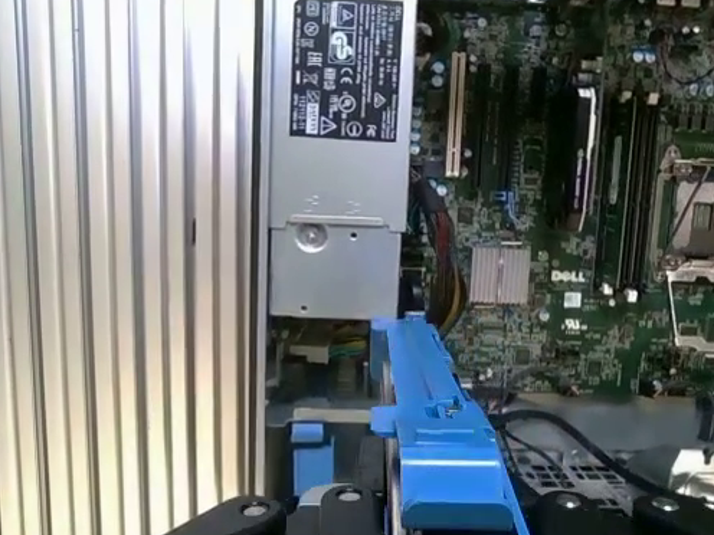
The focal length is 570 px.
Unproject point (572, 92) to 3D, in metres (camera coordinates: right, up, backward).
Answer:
(0.141, 0.114, -0.370)

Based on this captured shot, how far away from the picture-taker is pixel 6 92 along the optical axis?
45.6 cm

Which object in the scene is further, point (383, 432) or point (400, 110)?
point (400, 110)

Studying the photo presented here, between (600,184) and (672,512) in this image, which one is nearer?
(672,512)

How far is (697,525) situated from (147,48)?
468mm

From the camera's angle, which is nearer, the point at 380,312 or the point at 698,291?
the point at 380,312

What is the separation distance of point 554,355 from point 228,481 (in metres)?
0.290

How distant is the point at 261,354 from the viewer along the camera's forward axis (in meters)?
0.285

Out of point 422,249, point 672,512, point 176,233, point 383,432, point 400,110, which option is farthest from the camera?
point 176,233

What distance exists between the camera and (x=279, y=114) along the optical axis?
27.7 centimetres

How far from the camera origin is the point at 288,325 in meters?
0.324

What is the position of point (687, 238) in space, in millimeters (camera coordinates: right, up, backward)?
(256, 23, -431)

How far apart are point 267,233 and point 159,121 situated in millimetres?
228

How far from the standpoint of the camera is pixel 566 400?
17.95 inches

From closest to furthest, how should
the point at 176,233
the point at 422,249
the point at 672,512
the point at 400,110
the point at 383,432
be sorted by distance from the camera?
the point at 672,512, the point at 383,432, the point at 400,110, the point at 422,249, the point at 176,233

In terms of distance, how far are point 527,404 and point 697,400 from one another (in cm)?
14.6

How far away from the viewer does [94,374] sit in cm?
47.3

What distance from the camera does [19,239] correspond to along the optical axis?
471 mm

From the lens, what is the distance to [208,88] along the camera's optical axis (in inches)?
17.81

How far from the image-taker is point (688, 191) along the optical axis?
429mm

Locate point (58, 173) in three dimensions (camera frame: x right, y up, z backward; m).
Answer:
(-0.238, 0.075, -0.464)

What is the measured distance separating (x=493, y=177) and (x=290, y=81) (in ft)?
0.679

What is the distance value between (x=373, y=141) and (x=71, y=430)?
371 millimetres
